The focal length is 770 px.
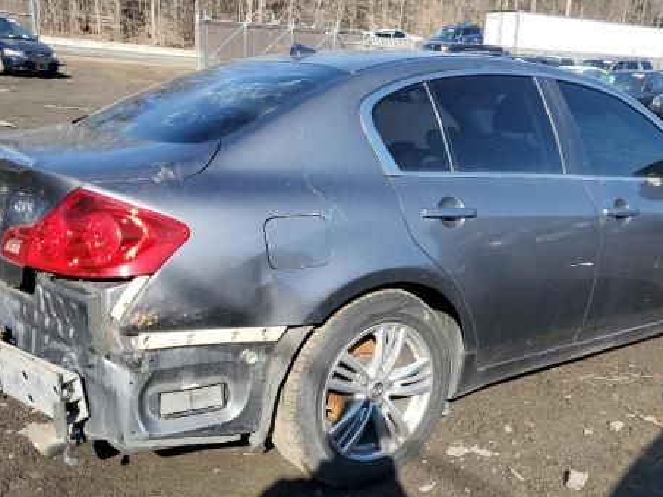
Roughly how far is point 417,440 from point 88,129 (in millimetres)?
1993

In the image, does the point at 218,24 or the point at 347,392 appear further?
the point at 218,24

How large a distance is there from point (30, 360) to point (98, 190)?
27.0 inches

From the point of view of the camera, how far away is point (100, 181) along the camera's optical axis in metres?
2.61

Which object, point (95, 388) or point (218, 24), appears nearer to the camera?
point (95, 388)

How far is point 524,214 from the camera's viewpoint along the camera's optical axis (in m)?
3.40

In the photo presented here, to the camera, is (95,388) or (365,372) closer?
(95,388)

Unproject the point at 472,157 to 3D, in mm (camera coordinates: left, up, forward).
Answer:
(-624, 405, 3391)

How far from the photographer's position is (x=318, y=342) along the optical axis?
9.37 ft

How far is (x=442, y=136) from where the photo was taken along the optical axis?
10.9ft

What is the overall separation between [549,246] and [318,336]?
1.26 meters

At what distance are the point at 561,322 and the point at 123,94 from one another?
18494 mm

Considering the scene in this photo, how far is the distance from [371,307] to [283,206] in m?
0.54

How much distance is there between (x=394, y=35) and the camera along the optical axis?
5143 centimetres

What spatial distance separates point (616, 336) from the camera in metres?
4.01

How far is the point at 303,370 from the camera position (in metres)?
2.86

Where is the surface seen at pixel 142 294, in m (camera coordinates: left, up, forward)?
(0.61, -0.15, 2.53)

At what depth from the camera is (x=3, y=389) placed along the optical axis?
292 centimetres

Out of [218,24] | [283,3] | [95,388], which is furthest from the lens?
[283,3]

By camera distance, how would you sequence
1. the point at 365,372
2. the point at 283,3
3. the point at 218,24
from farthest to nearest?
the point at 283,3
the point at 218,24
the point at 365,372

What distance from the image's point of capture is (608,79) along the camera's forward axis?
2466 centimetres

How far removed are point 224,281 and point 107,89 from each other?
1999 centimetres

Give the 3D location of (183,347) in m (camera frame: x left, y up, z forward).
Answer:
(0.50, -0.34, 2.61)
